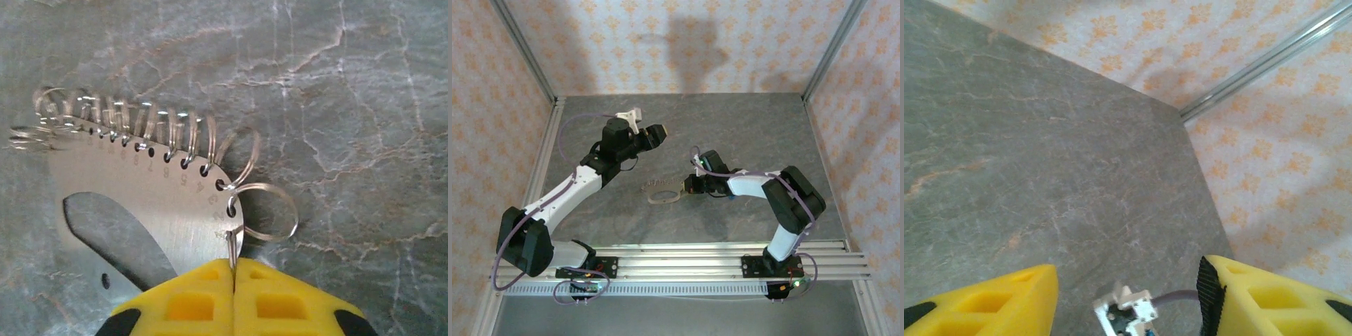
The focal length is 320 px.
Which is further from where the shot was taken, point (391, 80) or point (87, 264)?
point (87, 264)

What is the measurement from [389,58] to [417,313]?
67 mm

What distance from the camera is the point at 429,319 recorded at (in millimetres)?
78

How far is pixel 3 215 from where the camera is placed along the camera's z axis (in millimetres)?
245

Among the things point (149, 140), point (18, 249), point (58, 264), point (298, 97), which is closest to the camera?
point (298, 97)

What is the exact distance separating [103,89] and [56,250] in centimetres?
10.4

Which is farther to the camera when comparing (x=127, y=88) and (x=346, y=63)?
(x=127, y=88)

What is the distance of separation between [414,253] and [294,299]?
0.035m

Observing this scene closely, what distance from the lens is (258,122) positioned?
10.6cm

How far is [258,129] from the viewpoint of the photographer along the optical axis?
10.6 cm

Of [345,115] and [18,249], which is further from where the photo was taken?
[18,249]

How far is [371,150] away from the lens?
85 millimetres

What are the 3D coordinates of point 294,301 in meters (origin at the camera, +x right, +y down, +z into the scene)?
(0.016, 0.030, 0.071)

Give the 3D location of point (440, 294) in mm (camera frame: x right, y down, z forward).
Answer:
(54, 31, 76)

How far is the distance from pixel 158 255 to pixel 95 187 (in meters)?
0.055

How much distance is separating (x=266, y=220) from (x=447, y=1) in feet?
0.256

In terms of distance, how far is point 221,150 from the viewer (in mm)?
116

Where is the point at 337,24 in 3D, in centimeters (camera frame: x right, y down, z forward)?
(3.3, -4.2, 8.9)

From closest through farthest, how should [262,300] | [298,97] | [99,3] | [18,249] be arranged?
1. [262,300]
2. [298,97]
3. [99,3]
4. [18,249]

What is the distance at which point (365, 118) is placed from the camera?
0.280 feet

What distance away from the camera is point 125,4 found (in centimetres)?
15.0

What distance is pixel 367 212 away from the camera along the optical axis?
86mm

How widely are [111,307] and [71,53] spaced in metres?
0.140
